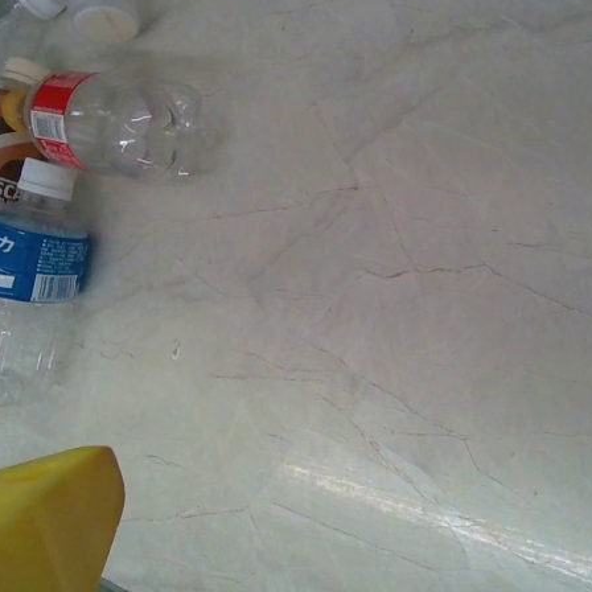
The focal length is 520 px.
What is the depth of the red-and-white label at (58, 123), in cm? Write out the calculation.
Actual size ≈ 5.3 cm
Opposite edges: (54, 161), (64, 73)
Size in the image = √((64 − 54)² + (161 − 73)²) = 89 px
Depth = focal length × actual size ÷ size in the image = 520 × 5.3 ÷ 89 = 31.0 cm
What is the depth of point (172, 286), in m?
0.337
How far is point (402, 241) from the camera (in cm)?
27.4
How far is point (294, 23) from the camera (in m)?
0.309
